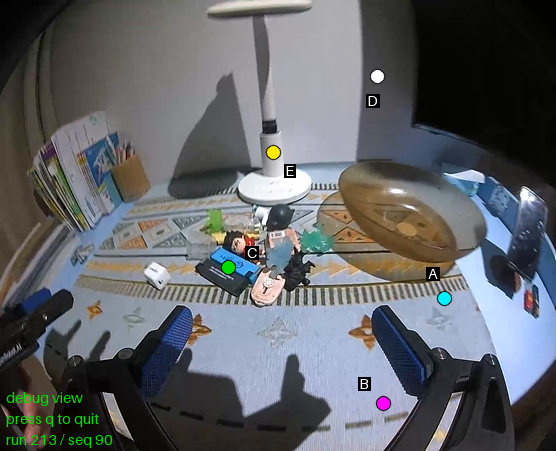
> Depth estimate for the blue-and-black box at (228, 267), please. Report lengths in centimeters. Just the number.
27.9
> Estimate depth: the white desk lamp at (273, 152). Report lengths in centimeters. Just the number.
41.9
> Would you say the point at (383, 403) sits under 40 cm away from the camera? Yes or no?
yes
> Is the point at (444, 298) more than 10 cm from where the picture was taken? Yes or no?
yes
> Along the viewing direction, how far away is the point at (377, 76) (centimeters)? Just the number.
33.4
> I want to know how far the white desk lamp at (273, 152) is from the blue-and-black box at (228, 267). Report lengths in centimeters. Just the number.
26.9
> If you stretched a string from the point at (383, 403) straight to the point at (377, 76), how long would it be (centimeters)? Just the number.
58.0
